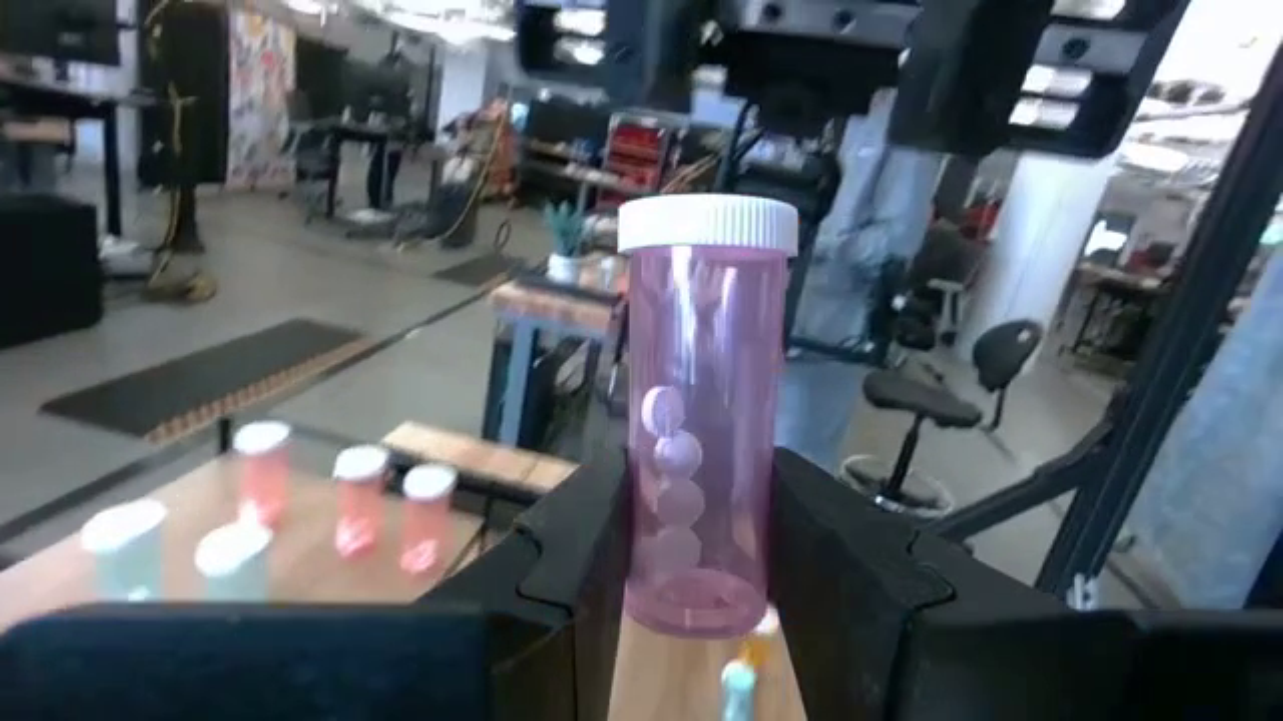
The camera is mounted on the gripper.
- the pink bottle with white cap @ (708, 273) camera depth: 9.5 cm.
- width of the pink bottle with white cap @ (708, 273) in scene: 2.2 cm.
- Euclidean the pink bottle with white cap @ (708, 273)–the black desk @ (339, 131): 631.2 cm.
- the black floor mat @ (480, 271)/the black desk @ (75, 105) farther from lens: The black floor mat.
